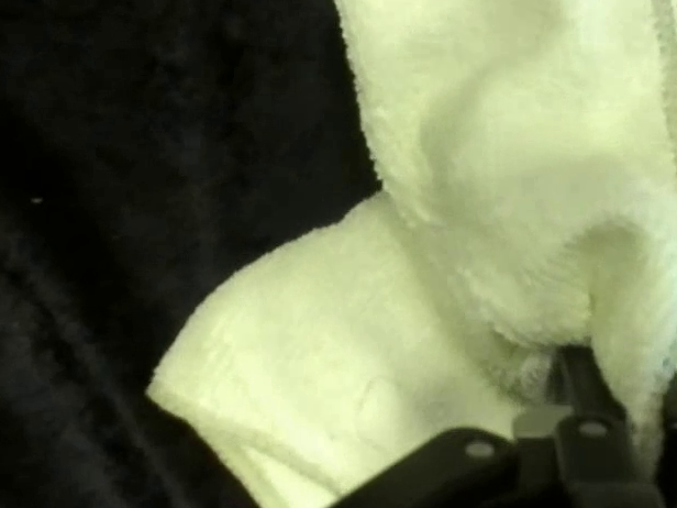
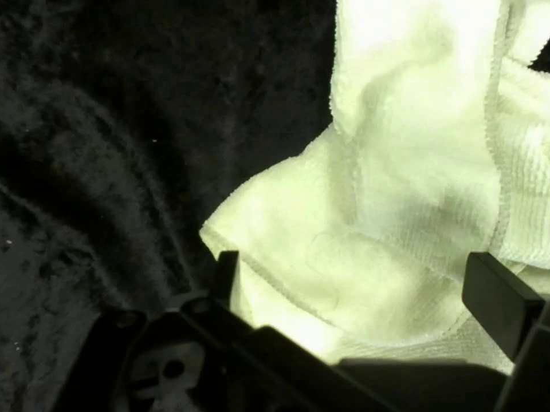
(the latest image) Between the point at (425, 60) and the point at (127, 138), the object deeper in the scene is the point at (127, 138).
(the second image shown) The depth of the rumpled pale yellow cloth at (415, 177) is 7 inches.
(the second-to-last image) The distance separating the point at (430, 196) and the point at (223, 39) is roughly 3 inches.
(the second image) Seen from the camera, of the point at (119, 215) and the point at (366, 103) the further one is the point at (119, 215).
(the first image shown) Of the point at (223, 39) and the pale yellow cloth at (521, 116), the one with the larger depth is the point at (223, 39).
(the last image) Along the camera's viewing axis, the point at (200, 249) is 9 inches out.
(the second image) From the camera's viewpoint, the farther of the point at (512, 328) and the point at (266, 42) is the point at (266, 42).
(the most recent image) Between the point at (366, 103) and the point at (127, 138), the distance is 5 inches.
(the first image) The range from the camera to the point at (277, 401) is 7 inches.
